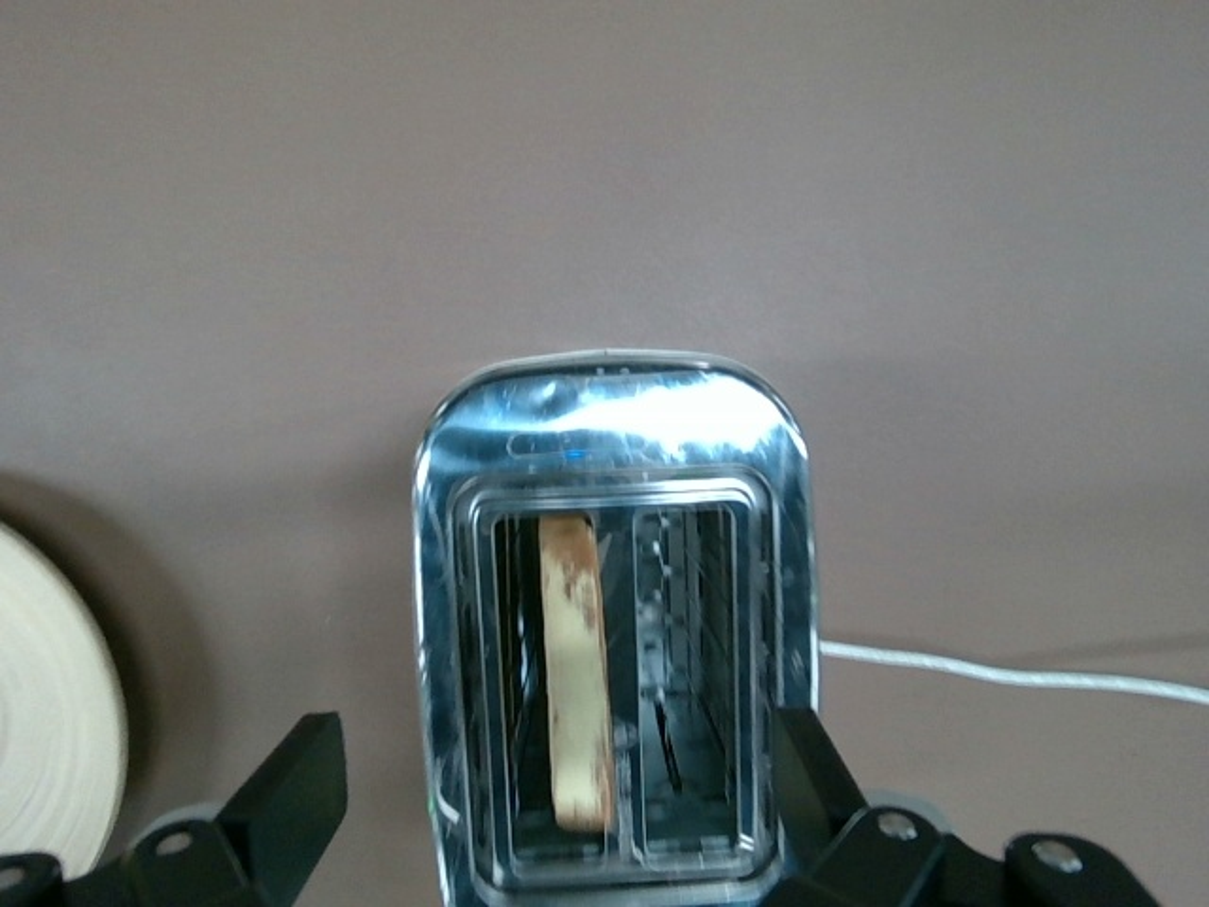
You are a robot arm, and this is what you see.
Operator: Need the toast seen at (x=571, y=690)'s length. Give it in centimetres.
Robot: 12.4 cm.
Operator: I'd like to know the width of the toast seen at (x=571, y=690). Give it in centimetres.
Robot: 2.3 cm.
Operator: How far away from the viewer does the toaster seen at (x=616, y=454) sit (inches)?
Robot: 10.5 in.
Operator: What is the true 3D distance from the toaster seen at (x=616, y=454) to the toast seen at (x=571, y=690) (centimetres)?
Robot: 9.0 cm.
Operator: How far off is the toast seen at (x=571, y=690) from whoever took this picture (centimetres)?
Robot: 27.4 cm.
